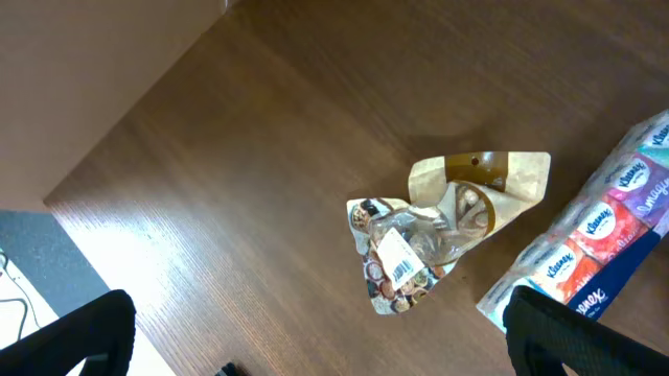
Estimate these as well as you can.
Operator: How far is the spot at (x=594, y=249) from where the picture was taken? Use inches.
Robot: Approximately 12.3in.
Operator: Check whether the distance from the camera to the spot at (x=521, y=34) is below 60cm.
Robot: yes
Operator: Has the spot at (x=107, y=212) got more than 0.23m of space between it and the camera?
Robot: yes
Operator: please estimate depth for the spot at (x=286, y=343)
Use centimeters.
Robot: 39.4cm from the camera.
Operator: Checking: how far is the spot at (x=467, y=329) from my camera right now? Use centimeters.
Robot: Around 36.8cm.
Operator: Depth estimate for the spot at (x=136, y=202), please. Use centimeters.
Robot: Estimated at 45.8cm.
